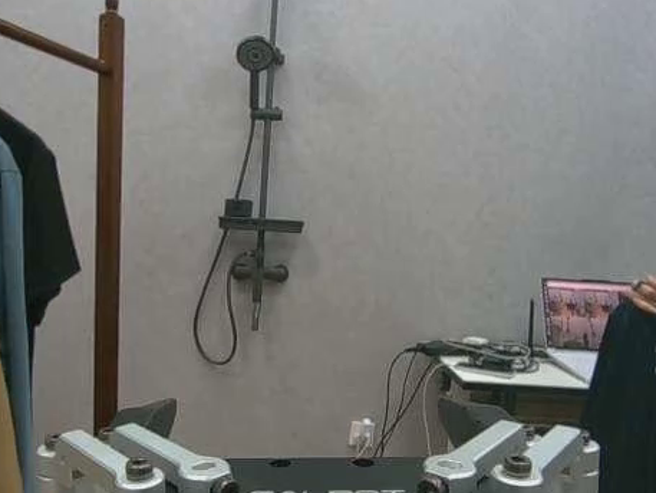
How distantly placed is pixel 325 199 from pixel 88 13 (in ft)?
3.39

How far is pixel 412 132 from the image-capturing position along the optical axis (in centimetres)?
199.8

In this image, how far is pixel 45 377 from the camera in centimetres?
192.4

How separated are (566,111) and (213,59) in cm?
122.1

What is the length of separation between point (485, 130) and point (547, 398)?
0.94 meters

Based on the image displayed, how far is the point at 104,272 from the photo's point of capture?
111.5cm

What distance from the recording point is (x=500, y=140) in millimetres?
2018

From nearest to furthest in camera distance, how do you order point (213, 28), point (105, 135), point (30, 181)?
point (30, 181), point (105, 135), point (213, 28)

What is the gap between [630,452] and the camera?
918 mm

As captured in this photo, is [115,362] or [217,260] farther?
[217,260]

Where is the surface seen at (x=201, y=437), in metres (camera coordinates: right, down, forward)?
(-0.458, 0.694, 1.986)

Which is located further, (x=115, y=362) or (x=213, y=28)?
(x=213, y=28)

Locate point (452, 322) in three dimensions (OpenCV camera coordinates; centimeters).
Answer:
(43.8, 27.1, 203.0)

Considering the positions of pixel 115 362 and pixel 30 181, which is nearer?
pixel 30 181

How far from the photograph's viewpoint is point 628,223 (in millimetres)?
2054

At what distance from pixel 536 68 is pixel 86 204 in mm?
1601

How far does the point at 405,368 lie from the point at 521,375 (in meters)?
0.50

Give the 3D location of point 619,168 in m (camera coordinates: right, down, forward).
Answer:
(0.998, -0.264, 2.045)

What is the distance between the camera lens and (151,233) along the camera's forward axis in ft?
6.41

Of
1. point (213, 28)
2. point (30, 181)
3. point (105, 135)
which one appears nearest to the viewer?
point (30, 181)

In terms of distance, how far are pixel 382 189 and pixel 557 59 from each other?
73.1 centimetres

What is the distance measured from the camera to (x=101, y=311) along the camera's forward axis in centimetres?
113.4

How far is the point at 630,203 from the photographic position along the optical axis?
6.733ft
